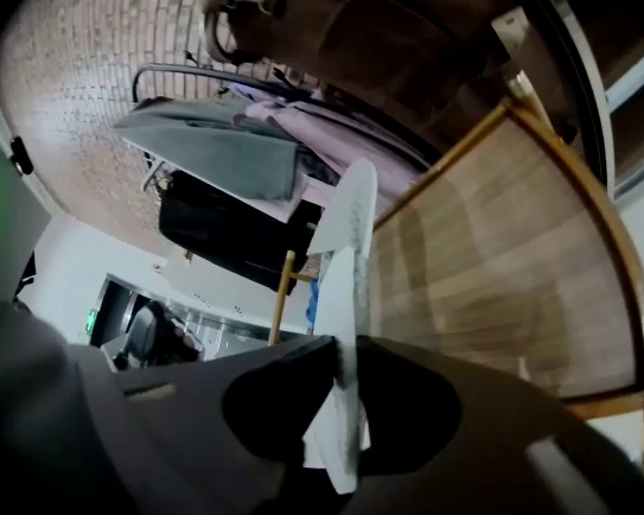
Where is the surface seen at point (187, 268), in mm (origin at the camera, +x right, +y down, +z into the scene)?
(-1314, 119, 1578)

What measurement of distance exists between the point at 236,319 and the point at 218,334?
334mm

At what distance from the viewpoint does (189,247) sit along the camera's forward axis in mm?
631

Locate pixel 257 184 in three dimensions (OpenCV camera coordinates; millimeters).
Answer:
(-121, -133, 313)

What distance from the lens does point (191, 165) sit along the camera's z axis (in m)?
0.30

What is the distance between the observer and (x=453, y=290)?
167mm

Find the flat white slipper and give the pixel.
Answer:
(350, 243)

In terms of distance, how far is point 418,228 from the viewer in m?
0.24

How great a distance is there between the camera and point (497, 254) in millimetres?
124

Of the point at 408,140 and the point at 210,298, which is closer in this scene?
the point at 408,140

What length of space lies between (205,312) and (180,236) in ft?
7.09

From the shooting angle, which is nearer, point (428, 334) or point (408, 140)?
point (428, 334)

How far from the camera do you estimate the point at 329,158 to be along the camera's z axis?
1.188 feet

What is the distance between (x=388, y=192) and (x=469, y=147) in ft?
0.68

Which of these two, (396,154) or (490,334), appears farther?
(396,154)

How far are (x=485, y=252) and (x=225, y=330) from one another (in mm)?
2854

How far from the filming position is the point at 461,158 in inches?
6.98

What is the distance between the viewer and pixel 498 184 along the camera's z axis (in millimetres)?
127
